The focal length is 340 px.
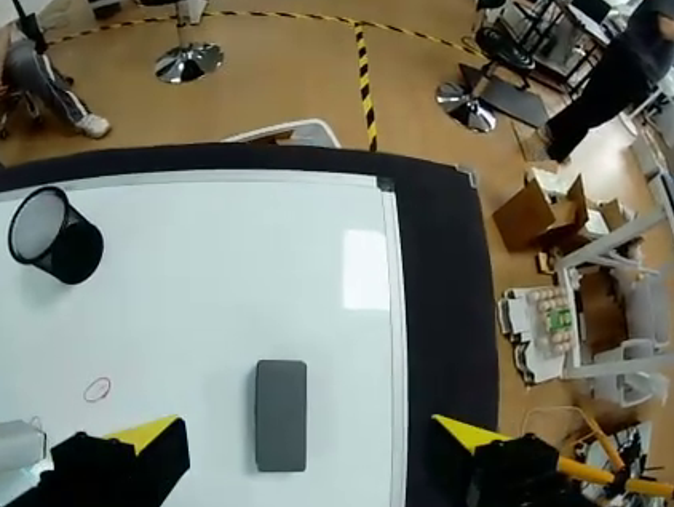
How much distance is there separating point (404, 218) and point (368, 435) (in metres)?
0.27

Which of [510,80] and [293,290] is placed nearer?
[293,290]

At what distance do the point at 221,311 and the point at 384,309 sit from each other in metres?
0.18

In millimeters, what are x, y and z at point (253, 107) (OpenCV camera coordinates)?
(-367, -687, 1431)

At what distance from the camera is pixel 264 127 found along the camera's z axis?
55.13 inches

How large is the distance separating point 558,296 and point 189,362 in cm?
148.5

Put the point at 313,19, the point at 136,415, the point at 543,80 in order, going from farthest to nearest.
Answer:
the point at 543,80 → the point at 313,19 → the point at 136,415

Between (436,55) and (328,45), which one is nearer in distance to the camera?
(328,45)

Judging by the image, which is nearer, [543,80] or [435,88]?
[435,88]

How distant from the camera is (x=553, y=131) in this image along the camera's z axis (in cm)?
168.3

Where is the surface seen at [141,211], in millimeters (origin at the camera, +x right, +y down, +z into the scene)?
(-238, -59, 364)

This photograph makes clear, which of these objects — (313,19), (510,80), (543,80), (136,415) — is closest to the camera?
(136,415)

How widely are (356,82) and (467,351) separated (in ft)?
5.22

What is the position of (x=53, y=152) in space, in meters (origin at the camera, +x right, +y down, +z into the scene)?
(-1.367, -0.573, 1.179)

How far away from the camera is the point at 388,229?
41.5 centimetres

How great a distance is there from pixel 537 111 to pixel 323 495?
249.4 centimetres

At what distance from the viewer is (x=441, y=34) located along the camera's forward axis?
2016 mm

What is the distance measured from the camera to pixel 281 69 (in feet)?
5.11

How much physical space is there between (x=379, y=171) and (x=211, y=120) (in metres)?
1.21

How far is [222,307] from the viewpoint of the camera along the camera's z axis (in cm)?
34.4

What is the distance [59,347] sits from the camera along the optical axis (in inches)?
11.25

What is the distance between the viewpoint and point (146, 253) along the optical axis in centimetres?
34.8

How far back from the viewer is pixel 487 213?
147.6 centimetres
